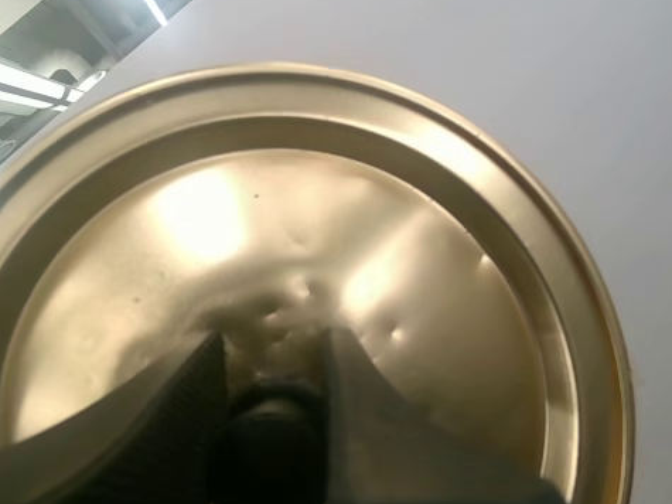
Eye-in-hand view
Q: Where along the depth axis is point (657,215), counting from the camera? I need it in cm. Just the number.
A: 45.7
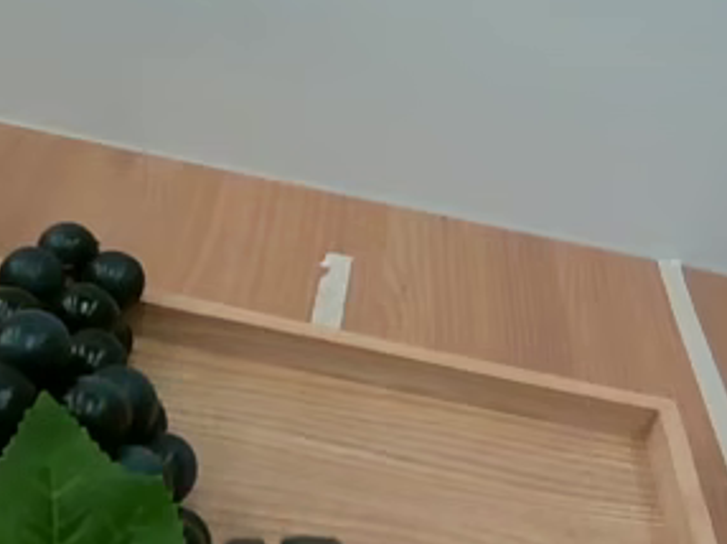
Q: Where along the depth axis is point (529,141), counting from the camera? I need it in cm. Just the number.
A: 47.3
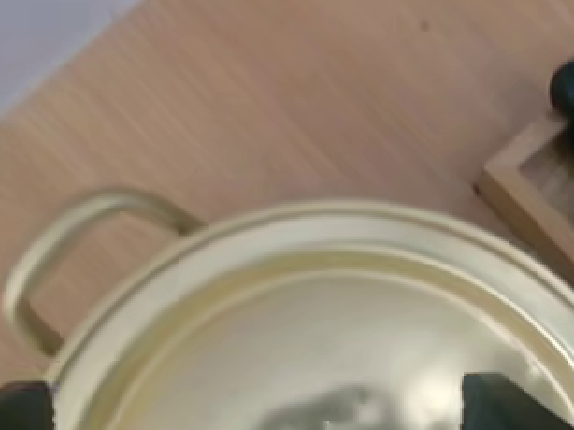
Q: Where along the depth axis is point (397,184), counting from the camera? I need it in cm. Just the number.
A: 26.9
